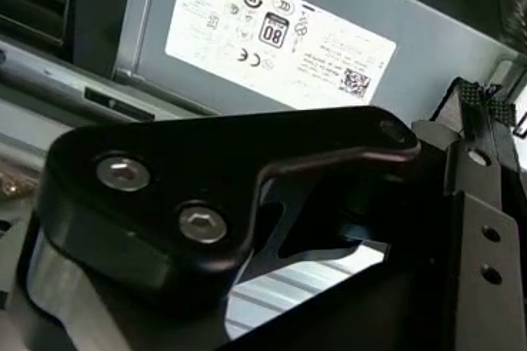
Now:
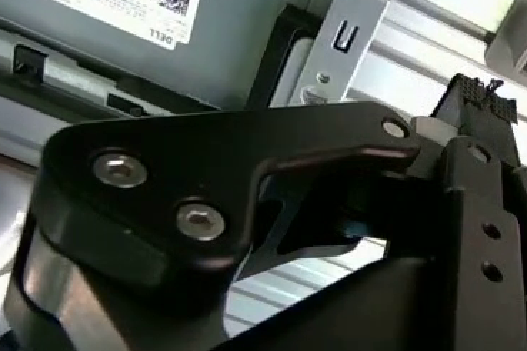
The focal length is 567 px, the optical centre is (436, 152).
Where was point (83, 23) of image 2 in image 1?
[262, 104]
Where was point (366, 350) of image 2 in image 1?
on the gripper
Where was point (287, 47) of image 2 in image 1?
hidden
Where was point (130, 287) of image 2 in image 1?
on the gripper
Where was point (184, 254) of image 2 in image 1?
on the gripper
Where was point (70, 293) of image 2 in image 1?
on the gripper
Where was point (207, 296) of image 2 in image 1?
on the gripper
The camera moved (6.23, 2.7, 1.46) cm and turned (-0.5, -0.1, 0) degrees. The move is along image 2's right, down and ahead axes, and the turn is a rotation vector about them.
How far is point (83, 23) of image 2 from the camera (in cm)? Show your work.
Match in image 1: (262, 104)
Lens distortion: small
Without the rotation = (262, 104) rotated by (0.5, 0.1, 0) degrees = (263, 99)
Disparity in x = 263 − 83 = 180 px
Pixels from centre = 263 − 436 = -173 px
Depth = (focal length × move right − pixels from centre × move ahead) / disparity = (567 × 6.23 − (-173) × 1.46) / 180 = (3532.41 − (-252.58)) / 180 = 3784.99 / 180 = 21.0 cm
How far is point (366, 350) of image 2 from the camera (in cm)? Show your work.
Match in image 1: it moves with the camera, so can't triangulate
Depth ≈ 7.2 cm
